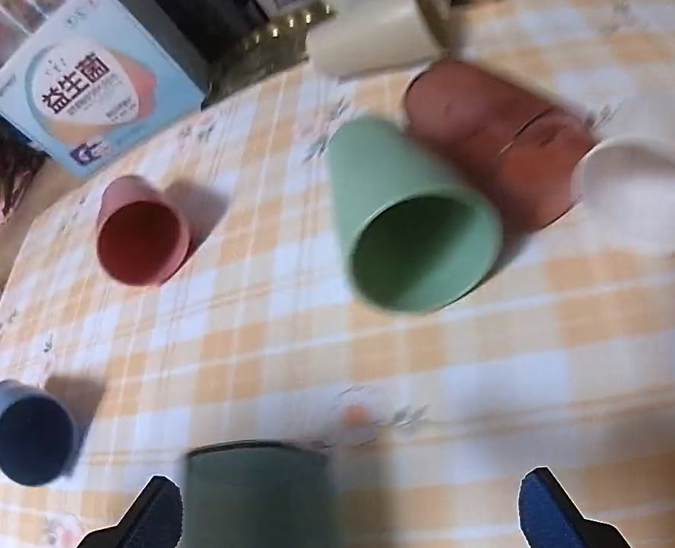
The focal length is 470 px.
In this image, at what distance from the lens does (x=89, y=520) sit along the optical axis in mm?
256

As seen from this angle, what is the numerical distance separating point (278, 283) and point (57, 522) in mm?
243

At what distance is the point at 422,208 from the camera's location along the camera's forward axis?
243 millimetres

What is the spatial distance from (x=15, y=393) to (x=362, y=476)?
25.0 cm

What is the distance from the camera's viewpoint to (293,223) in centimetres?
31.3

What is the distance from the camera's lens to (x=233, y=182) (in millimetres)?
377

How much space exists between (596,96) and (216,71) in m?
0.498

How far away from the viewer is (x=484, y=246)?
0.214m

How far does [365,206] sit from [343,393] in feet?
0.304

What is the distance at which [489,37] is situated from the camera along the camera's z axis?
0.346m

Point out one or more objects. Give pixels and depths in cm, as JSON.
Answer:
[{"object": "checked tablecloth", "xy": [507, 372], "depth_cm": 19.6}]

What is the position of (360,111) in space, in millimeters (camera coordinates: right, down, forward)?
(17, -127, 353)

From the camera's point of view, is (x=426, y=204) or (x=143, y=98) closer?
(x=426, y=204)

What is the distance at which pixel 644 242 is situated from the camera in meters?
0.194

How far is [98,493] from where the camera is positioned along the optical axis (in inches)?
10.44

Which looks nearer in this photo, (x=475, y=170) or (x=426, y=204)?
(x=475, y=170)

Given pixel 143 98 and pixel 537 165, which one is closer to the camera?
pixel 537 165

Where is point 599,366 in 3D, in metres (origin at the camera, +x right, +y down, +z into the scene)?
(0.113, 0.036, 0.178)
